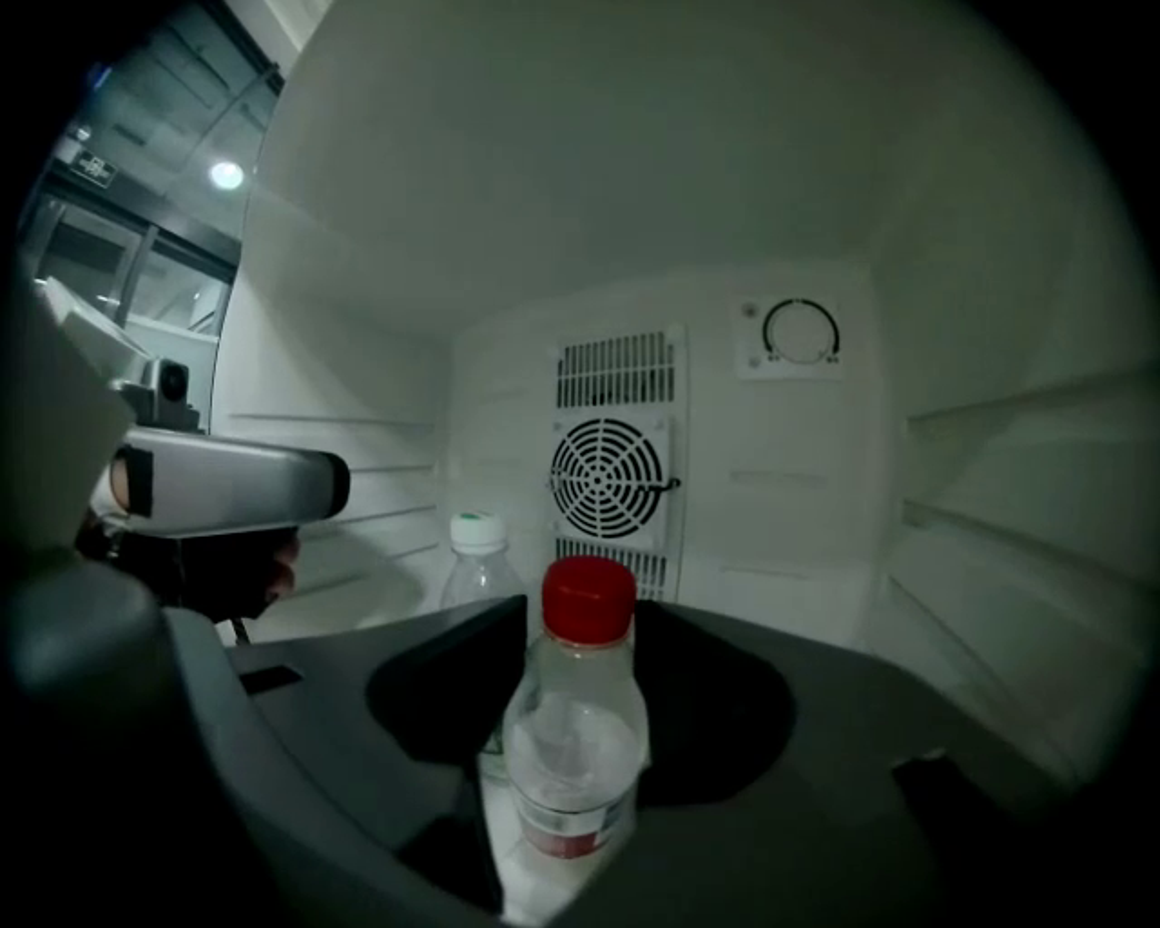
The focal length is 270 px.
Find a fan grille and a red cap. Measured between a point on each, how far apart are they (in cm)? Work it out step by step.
Fan grille: pixel (613, 473), depth ≈ 17.2 cm
Red cap: pixel (589, 602), depth ≈ 7.4 cm
Offset across the image ≈ 3.8 cm
Depth offset = 17.2 - 7.4 = 9.8 cm
Total distance = √(offset across the image² + depth offset²) = √(3.8² + 9.8²) = 10.5 cm
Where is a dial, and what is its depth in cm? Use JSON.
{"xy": [802, 330], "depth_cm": 12.4}
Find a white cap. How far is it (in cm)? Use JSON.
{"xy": [477, 531], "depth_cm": 13.7}
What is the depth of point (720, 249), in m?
0.119
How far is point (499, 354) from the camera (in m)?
0.228
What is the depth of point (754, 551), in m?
0.141
